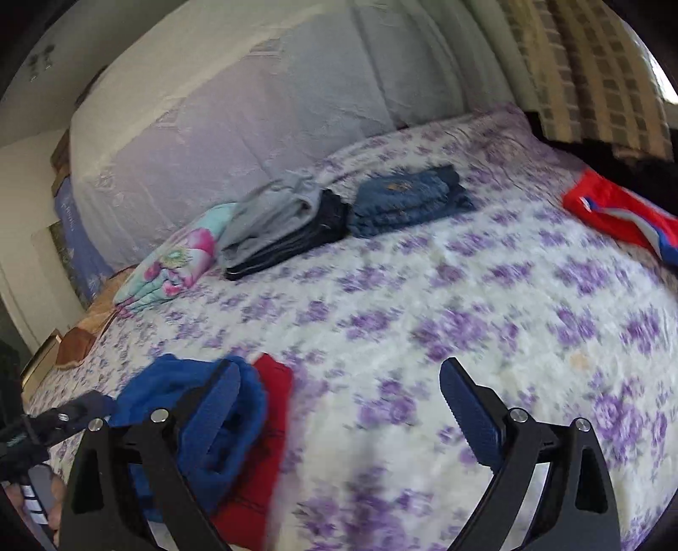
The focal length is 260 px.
1. Give me the depth of the surface at (212, 407). [cm] Just the number.
7.9
2. Give me the depth of the surface at (416, 457). [cm] Just the number.
13.1
3. Give me the depth of the surface at (246, 219). [cm] Just the number.
46.4
